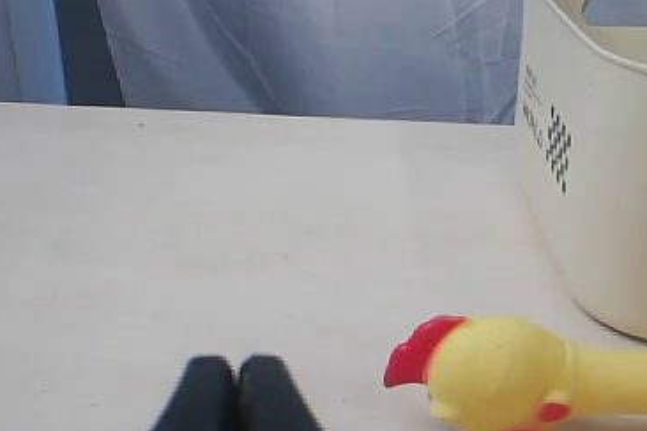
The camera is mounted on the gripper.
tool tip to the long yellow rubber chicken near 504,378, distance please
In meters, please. 0.259 m
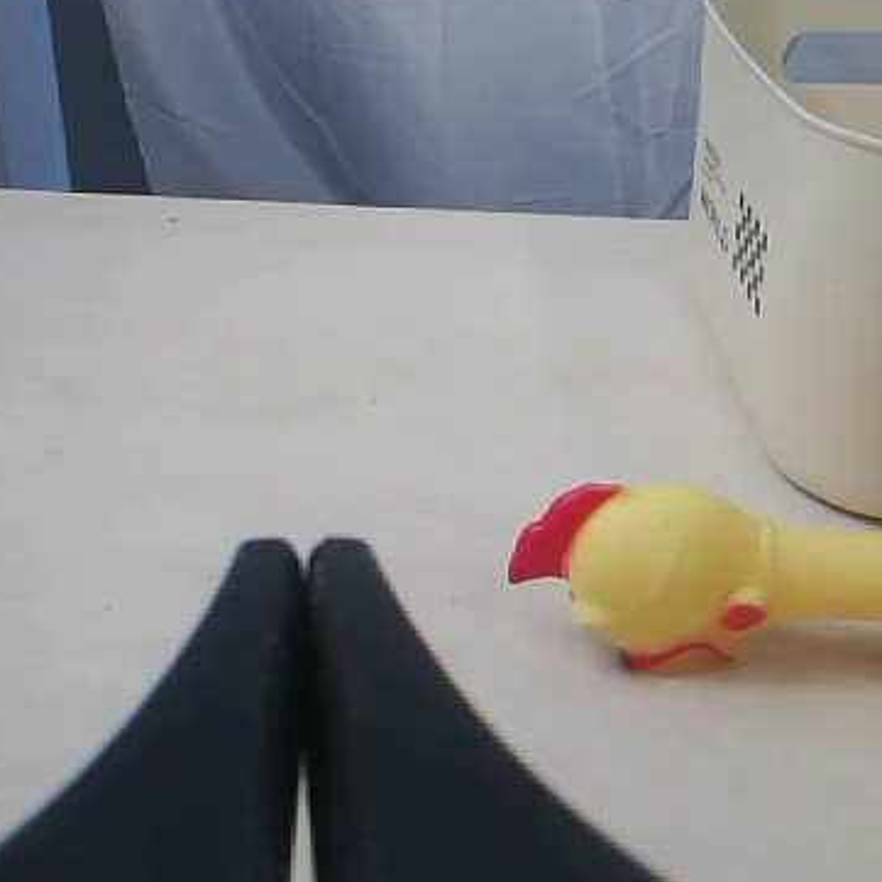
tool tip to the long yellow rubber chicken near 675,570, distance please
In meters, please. 0.259 m
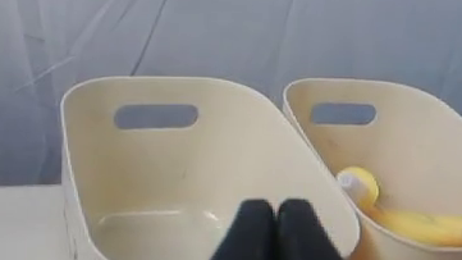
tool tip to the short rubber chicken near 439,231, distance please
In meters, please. 0.364 m
